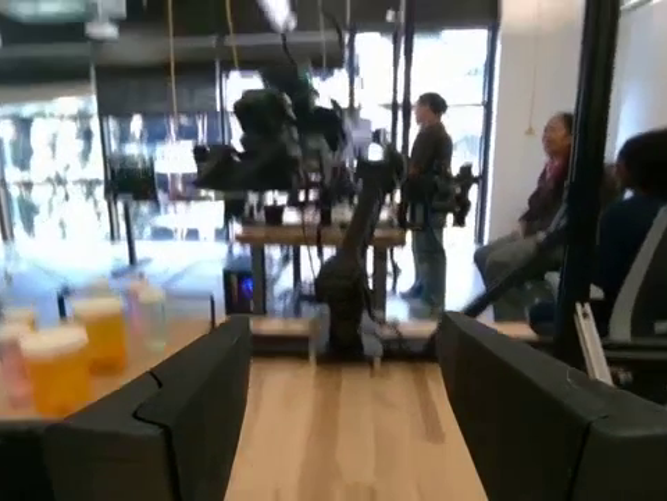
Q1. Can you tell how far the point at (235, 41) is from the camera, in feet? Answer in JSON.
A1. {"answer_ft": 13.2}

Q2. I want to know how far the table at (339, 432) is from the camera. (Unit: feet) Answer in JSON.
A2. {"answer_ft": 1.9}

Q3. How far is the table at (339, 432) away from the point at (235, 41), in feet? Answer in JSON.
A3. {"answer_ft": 13.6}

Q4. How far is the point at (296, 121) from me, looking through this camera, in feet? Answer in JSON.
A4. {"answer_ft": 1.9}

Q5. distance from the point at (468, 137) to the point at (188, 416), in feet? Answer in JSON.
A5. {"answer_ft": 15.8}

